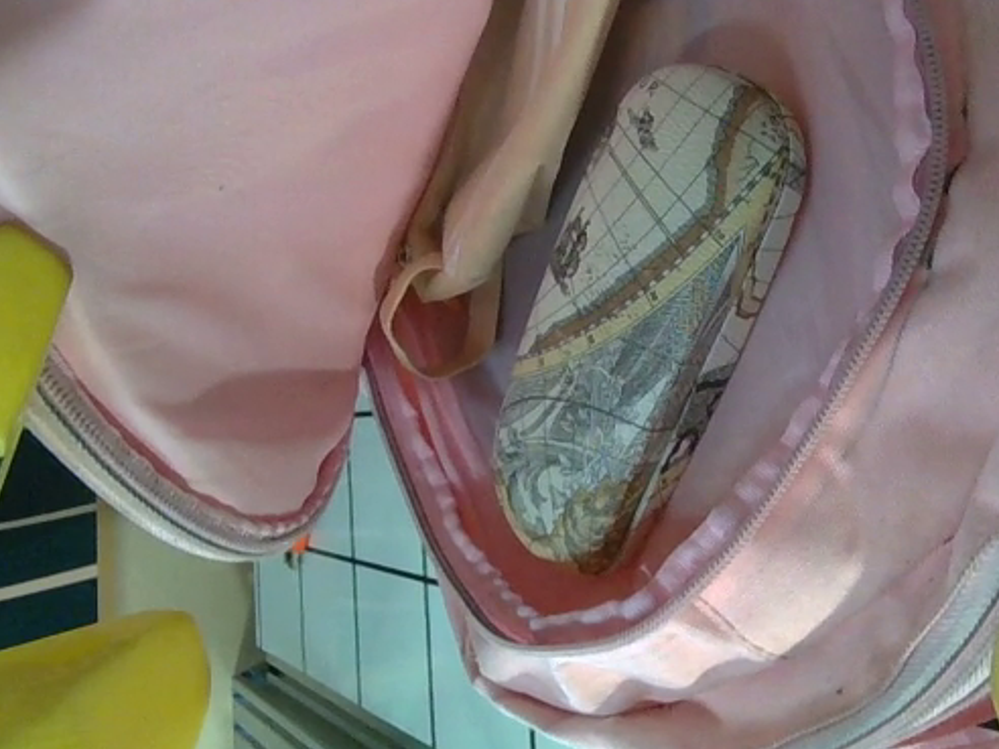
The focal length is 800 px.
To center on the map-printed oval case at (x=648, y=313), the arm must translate right.
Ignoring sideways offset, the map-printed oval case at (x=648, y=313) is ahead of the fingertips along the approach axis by 0.129 m.
